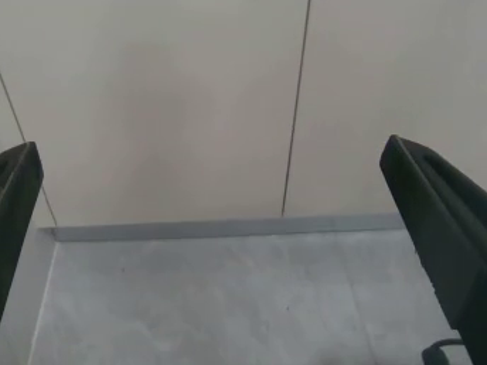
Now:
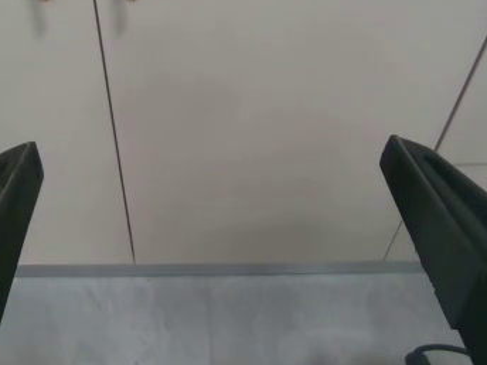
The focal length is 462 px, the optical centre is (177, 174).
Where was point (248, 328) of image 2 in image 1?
[377, 275]
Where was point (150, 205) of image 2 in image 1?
[305, 160]
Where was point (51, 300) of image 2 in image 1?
[193, 259]
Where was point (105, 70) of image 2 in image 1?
[302, 32]
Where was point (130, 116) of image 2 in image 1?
[311, 74]
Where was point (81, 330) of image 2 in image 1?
[227, 283]
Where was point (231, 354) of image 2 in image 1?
[367, 297]
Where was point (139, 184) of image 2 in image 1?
[301, 139]
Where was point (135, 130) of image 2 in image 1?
[311, 88]
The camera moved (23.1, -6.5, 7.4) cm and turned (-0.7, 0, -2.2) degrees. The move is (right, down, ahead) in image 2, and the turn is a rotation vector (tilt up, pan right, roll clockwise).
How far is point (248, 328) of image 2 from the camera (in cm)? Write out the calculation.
In image 1: (377, 275)
Lens distortion: small
Corrected for the turn = (377, 275) rotated by (0.7, 0, 2.2) degrees = (373, 277)
Shift in x = 373 − 248 = 125 px
Pixels from centre = 373 − 177 = 196 px
Depth = (focal length × move right − pixels from centre × move ahead) ÷ shift = (462 × 23.1 − 196 × 7.4) ÷ 125 = (10672.2 − 1450.4) ÷ 125 = 9221.8 ÷ 125 = 73.8 cm
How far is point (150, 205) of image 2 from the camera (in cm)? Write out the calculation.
In image 1: (305, 160)
Lens distortion: small
Corrected for the turn = (305, 160) rotated by (0.7, 0, 2.2) degrees = (306, 159)
Shift in x = 306 − 150 = 156 px
Pixels from centre = 306 − 177 = 129 px
Depth = (focal length × move right − pixels from centre × move ahead) ÷ shift = (462 × 23.1 − 129 × 7.4) ÷ 156 = (10672.2 − 954.6) ÷ 156 = 9717.6 ÷ 156 = 62.3 cm
